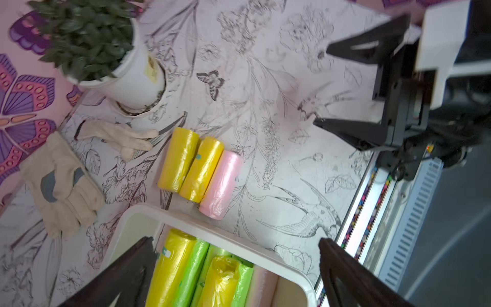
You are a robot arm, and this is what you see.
> Determine which of the green roll seen at <185, 291> and the pink roll seen at <213, 205> is farther from the gripper's fingertips and name it.
green roll
> Direction in the image for moving the green roll seen at <185, 291> to the yellow roll seen at <197, 181>? Answer up or down.
up
> Direction to move the yellow roll seen at <197, 181> so it's aligned with the gripper (right/left, image frame)?
right
